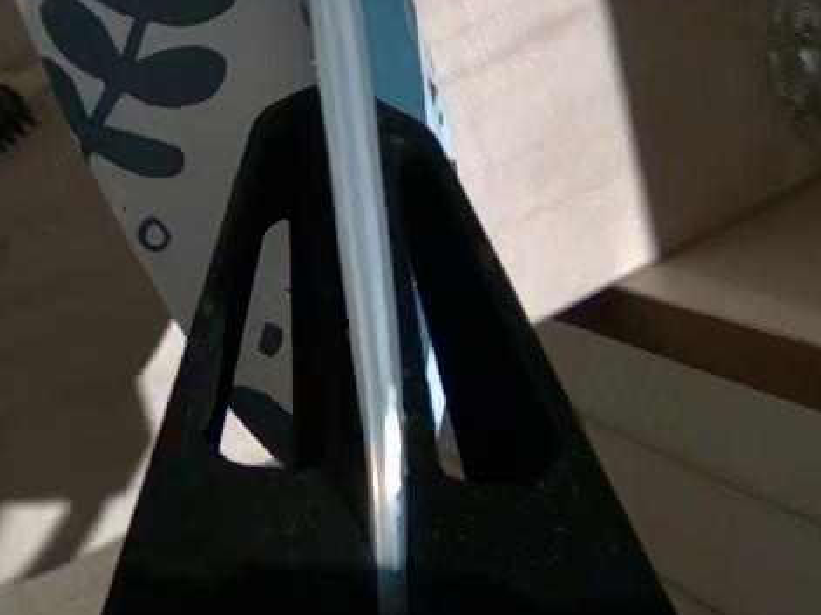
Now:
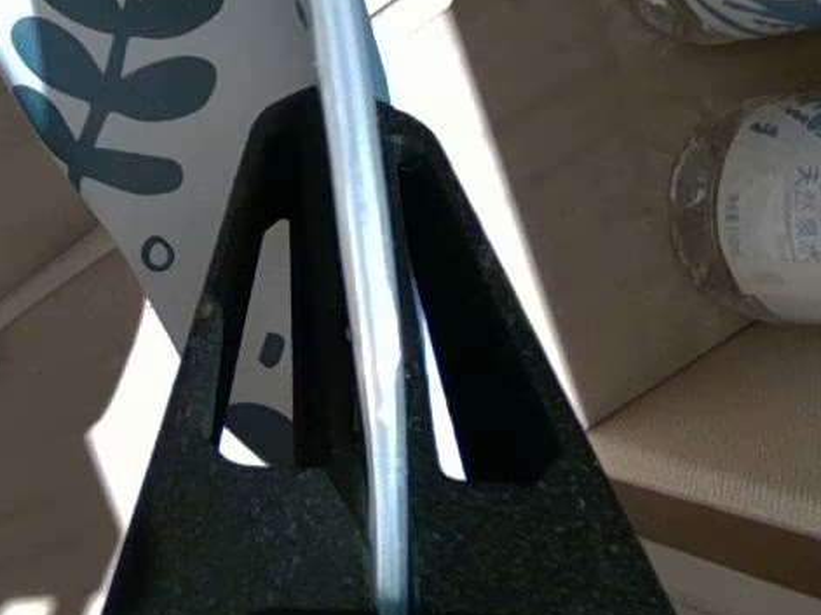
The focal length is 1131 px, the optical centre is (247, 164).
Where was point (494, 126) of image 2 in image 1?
out of view
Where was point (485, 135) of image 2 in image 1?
out of view
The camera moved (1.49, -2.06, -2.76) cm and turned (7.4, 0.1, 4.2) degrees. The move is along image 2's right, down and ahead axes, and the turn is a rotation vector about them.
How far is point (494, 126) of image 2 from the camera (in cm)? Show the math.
Same point in image 1: out of view, so can't triangulate
Depth ≈ 31.8 cm
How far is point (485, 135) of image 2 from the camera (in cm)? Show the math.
Same point in image 1: out of view, so can't triangulate
Depth ≈ 31.7 cm
